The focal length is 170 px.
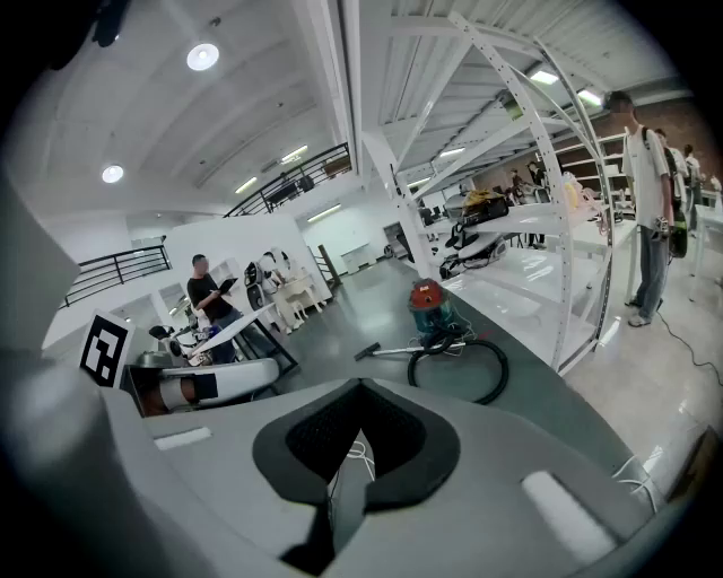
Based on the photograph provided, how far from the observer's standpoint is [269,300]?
2.892 metres

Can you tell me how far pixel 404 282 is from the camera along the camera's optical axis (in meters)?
2.915

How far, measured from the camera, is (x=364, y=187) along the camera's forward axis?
535.1cm

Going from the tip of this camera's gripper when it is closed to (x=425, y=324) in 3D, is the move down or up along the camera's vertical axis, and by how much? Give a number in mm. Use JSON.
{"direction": "down", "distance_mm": 199}

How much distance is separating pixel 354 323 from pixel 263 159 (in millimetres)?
5299

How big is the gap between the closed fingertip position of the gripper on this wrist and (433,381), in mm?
1091

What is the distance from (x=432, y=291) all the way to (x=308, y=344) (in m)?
1.771

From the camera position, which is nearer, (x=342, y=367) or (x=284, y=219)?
(x=342, y=367)

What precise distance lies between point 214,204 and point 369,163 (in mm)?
5277

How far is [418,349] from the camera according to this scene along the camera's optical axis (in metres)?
1.205

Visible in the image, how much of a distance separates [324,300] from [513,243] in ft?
13.653

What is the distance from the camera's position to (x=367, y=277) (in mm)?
4524

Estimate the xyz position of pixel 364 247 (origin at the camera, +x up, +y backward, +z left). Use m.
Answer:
(1.522, -5.781, -0.070)

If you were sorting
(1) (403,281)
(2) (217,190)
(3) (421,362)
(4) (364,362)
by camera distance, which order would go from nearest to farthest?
(3) (421,362) < (4) (364,362) < (1) (403,281) < (2) (217,190)

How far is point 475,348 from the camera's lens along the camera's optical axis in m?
1.014

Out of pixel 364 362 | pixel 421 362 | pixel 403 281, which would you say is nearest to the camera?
pixel 421 362

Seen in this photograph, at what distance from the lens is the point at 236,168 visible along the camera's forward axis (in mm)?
3576

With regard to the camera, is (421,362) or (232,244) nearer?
(421,362)

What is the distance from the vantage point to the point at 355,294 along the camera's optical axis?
352.0 centimetres

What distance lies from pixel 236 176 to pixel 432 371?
6468 millimetres

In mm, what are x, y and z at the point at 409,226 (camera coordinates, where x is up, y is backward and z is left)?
(948, -2331, -684)

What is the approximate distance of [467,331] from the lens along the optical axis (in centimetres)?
118.4

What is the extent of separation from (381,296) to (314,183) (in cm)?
426.9

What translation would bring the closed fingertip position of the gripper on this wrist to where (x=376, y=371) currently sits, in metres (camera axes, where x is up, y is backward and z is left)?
(-0.573, -1.146, -0.119)

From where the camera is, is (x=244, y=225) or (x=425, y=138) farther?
(x=244, y=225)

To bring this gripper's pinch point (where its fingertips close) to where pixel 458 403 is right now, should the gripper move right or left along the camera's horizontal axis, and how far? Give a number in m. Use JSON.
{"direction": "right", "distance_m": 0.052}

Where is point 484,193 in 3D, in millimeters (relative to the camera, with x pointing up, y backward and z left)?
(657, -904, -814)
